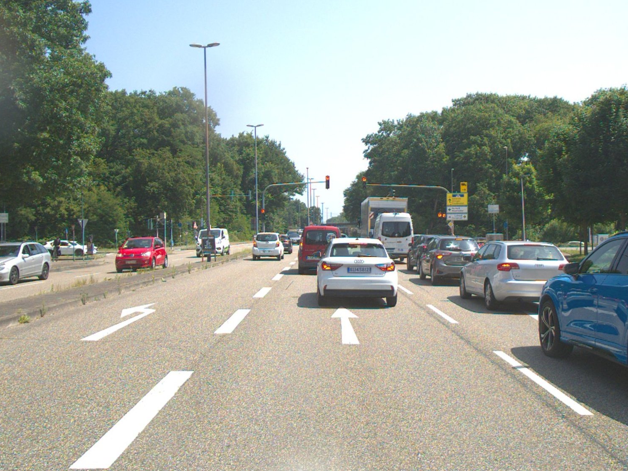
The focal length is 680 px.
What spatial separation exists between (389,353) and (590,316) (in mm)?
2464

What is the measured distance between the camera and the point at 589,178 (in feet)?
110

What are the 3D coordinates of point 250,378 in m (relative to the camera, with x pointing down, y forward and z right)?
(1.44, 7.17, -0.66)

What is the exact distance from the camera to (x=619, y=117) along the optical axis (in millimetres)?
32199

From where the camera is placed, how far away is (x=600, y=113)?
3349cm

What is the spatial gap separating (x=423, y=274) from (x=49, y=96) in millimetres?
19142

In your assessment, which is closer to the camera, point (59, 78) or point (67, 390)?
point (67, 390)

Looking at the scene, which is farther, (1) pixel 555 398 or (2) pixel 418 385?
(2) pixel 418 385

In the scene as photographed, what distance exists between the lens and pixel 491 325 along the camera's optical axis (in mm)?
11458

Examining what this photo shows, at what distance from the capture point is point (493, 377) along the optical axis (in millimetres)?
7213

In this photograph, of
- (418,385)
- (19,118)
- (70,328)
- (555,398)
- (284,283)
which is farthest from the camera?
(19,118)

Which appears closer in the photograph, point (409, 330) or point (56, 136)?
point (409, 330)

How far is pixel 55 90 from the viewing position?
107 ft

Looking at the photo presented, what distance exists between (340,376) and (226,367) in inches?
52.9

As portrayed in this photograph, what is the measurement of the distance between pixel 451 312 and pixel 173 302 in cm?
594

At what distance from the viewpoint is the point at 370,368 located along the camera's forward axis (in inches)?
305

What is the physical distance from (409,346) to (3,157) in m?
29.7

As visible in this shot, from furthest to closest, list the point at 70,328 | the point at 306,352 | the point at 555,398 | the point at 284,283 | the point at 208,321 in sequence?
the point at 284,283, the point at 208,321, the point at 70,328, the point at 306,352, the point at 555,398

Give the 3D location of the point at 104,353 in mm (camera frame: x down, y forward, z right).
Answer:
(1402, 8498, -2595)

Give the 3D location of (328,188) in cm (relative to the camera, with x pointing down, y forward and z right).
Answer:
(-418, 6306, 135)

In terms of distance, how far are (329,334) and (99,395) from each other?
14.8ft

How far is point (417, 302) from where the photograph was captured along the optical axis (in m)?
15.2

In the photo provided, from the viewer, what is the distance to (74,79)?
33141 millimetres
